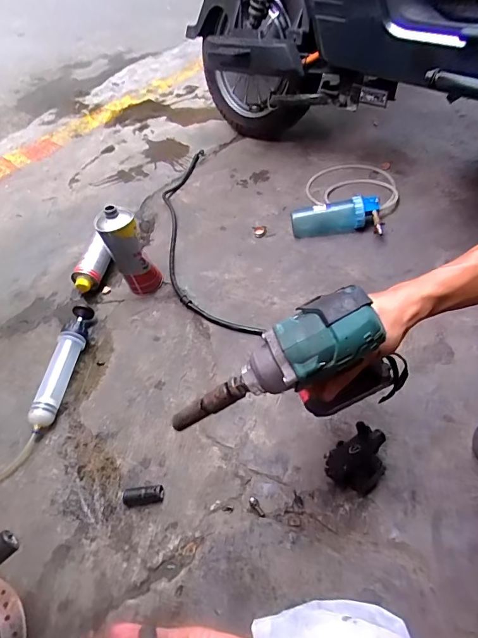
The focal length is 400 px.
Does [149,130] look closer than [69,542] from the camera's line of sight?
No

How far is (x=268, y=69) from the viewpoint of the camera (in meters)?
1.04

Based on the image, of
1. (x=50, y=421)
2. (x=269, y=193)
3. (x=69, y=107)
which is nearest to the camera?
(x=50, y=421)

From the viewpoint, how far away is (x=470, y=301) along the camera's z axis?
0.41 metres

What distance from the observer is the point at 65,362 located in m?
0.80

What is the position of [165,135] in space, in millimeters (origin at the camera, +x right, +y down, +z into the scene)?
(-245, -616, 1357)

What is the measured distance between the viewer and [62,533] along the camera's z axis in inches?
24.66

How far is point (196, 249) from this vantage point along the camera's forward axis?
3.282 feet

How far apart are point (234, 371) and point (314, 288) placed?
261 millimetres

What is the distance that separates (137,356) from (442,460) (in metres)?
0.57

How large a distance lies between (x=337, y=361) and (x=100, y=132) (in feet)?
4.63

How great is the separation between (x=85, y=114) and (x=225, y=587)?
1.62 m

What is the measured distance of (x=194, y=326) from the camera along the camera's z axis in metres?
0.85

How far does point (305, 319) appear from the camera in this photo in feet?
1.13

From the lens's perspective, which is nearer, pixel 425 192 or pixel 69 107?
pixel 425 192

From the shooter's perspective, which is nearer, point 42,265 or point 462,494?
point 462,494

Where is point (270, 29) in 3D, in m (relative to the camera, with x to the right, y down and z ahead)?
(0.080, -0.723, 1.011)

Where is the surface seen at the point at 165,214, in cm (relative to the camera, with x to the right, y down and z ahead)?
(-20.0, -28.4, 109.9)

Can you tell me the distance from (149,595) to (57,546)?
168mm

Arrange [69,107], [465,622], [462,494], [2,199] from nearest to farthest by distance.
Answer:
[465,622], [462,494], [2,199], [69,107]

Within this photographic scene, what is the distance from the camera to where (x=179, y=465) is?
669 mm

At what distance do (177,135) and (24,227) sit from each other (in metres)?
0.57

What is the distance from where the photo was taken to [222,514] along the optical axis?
0.61 metres
